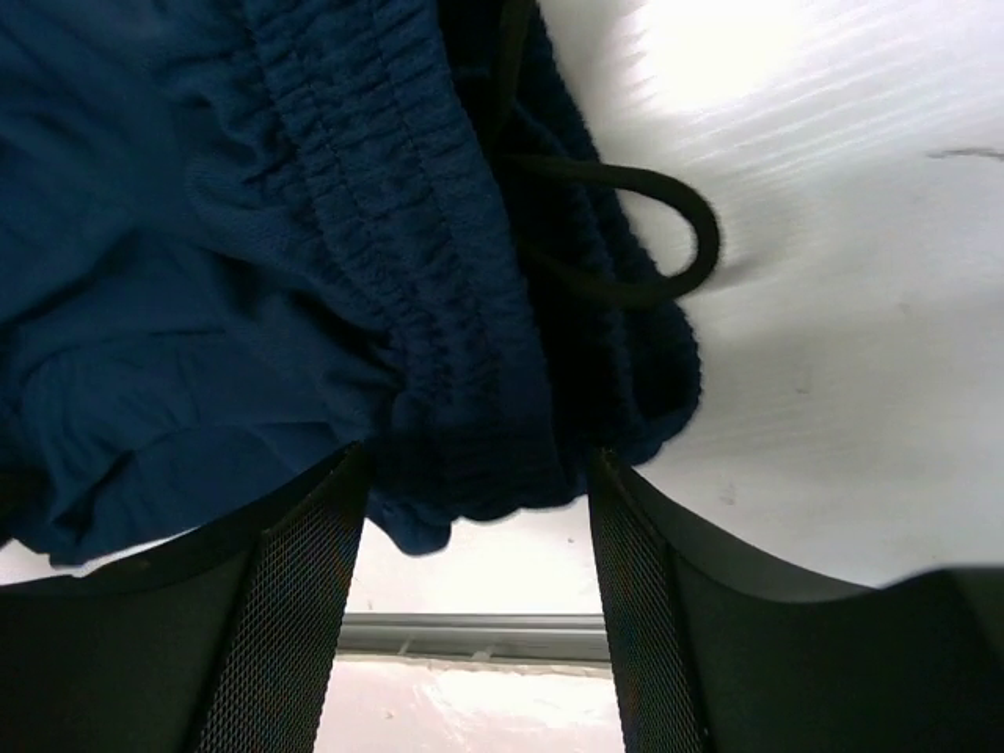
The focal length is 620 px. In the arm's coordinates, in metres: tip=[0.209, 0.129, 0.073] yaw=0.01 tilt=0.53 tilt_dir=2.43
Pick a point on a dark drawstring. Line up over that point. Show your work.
Dark drawstring: at (604, 291)
Going straight down, the gripper lands at: (482, 446)
Offset right in the image ≈ 0.019 m
Offset up in the image ≈ 0.033 m
Image right, in the arm's axes = (cos(yaw), sin(yaw)) = (cos(0.01), sin(0.01)) = (1.000, 0.010)
Image up, in the arm's axes = (-sin(yaw), cos(yaw)) = (-0.010, 1.000)
Move = offset right × image right + offset up × image up = 0.019 × (1.000, 0.010) + 0.033 × (-0.010, 1.000) = (0.019, 0.033) m
Target = tip + move = (0.209, 0.129) + (0.019, 0.033) = (0.228, 0.162) m
Length of the move = √(0.019² + 0.033²) = 0.038 m
Lined up before moving (within 0.02 m)? 0.038 ≥ 0.02, so no
